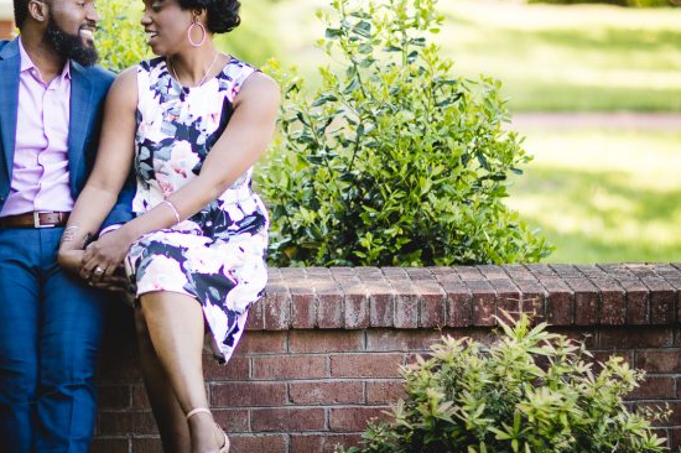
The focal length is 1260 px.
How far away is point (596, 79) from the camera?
48.4 ft

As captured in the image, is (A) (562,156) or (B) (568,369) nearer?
(B) (568,369)

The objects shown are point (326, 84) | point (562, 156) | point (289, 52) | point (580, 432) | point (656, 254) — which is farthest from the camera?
point (289, 52)

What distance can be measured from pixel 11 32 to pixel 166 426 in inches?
168

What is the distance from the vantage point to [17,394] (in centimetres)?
359

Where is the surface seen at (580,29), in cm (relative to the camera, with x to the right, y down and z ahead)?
(379, -312, 1997)

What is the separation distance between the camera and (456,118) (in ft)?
15.3

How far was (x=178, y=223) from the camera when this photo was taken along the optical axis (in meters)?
3.81

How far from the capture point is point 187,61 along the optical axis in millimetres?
3915

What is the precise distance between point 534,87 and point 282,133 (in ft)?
31.2

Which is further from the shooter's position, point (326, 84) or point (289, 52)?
point (289, 52)

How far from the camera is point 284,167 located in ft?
15.6

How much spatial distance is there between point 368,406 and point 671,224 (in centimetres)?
466

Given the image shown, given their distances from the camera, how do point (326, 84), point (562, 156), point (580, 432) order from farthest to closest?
1. point (562, 156)
2. point (326, 84)
3. point (580, 432)

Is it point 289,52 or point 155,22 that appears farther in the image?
point 289,52

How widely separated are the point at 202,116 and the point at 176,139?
4.2 inches

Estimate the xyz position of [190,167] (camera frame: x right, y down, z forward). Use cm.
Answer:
(-46, -18, 388)

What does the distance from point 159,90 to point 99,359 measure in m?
0.85

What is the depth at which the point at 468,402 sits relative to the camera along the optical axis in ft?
11.2

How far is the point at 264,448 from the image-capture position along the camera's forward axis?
400cm

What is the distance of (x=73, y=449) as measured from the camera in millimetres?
3561

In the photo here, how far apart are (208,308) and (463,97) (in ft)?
5.08

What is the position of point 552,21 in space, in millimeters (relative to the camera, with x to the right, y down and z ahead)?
(3547, -3427, 21095)
